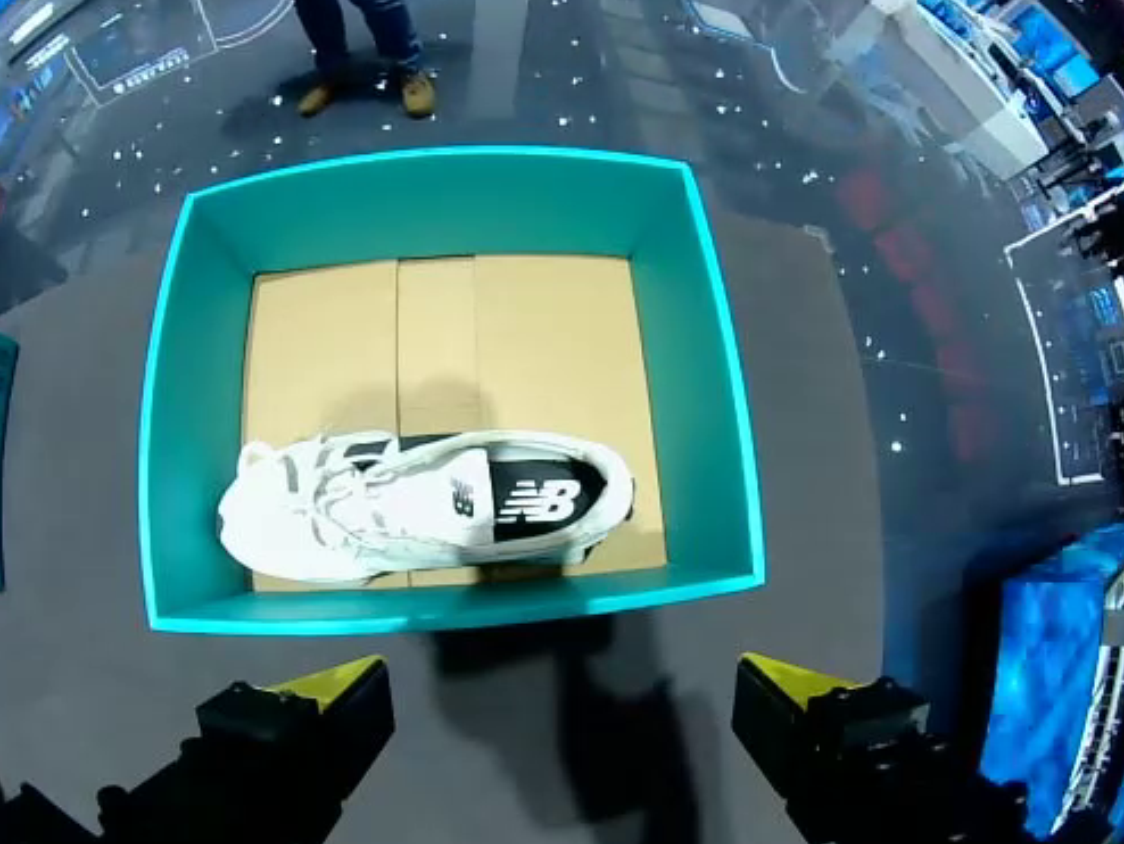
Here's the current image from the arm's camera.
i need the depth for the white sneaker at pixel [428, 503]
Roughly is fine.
27 cm
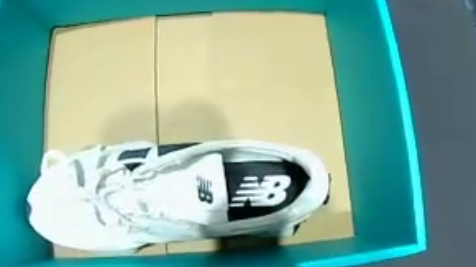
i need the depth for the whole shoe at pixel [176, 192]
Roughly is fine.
27 cm
